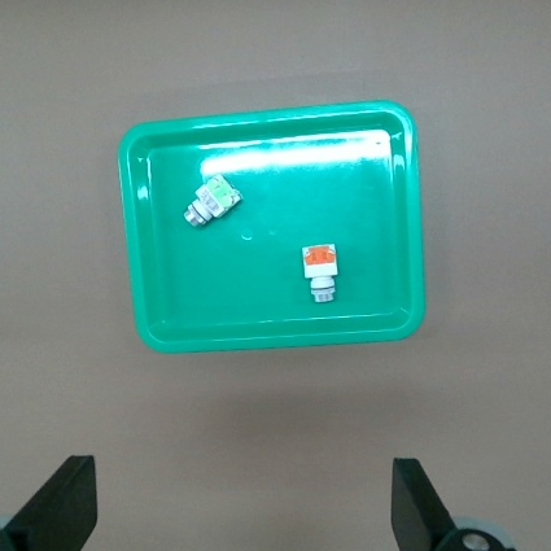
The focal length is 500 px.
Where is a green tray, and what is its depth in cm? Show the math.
Position in the image: (323, 175)
Edges: (127, 243), (420, 217)
Size in pixels = √((420 − 127)² + (243 − 217)²) = 294 px
Real size ≈ 32.9 cm
Distance from the camera = focal length × real size / size in pixels = 500 × 32.9 / 294 = 56.0 cm
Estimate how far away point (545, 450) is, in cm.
59.2
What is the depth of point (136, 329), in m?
0.584
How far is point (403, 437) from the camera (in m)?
0.603
